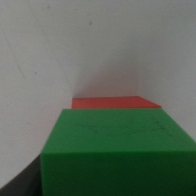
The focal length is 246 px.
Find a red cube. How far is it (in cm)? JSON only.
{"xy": [115, 102], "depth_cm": 17.1}
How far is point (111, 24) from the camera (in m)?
0.172
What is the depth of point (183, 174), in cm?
8.6
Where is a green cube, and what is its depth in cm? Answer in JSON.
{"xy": [122, 152], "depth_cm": 8.3}
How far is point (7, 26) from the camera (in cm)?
16.5
